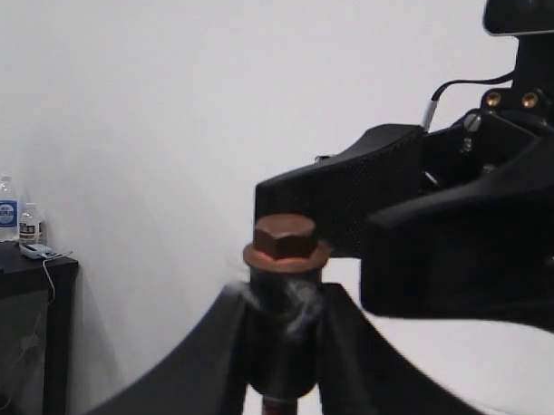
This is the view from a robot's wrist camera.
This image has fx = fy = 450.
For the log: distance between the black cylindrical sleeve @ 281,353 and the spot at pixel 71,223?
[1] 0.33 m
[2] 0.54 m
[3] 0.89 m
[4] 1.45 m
4
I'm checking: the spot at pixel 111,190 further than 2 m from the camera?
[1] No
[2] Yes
1
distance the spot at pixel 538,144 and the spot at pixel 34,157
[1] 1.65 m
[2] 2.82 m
1
